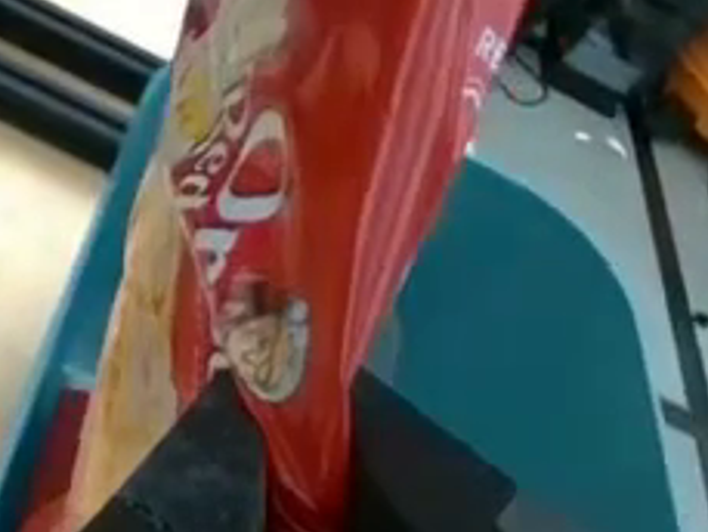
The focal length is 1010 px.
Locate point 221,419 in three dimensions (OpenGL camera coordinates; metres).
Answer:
(-0.012, -0.014, -0.090)

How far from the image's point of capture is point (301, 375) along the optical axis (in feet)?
0.301

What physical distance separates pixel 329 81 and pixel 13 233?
1.030 feet

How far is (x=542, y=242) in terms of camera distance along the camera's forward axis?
0.369 metres

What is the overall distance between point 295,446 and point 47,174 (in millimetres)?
353

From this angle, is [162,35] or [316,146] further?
[162,35]

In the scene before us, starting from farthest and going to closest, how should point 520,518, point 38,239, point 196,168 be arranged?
point 38,239, point 196,168, point 520,518

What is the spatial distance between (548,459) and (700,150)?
8.557 ft

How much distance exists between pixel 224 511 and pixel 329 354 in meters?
0.022

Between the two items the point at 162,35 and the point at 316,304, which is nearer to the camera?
the point at 316,304

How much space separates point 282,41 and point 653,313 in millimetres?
2146

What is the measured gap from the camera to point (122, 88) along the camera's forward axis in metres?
0.451

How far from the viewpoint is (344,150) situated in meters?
0.096

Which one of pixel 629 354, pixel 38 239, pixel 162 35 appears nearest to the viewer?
pixel 629 354

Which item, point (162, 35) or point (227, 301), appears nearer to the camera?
point (227, 301)

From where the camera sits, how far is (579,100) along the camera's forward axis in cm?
265.8

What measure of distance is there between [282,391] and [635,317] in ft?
0.895

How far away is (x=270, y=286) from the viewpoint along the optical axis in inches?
3.91

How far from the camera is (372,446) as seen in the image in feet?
0.280

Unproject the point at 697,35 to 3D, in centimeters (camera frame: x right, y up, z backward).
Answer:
(83.7, 57.9, -266.9)

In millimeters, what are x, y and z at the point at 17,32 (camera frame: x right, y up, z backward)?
(-155, 108, -439)

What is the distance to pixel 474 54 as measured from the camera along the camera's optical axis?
0.093 metres

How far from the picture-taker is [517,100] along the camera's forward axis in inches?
98.03
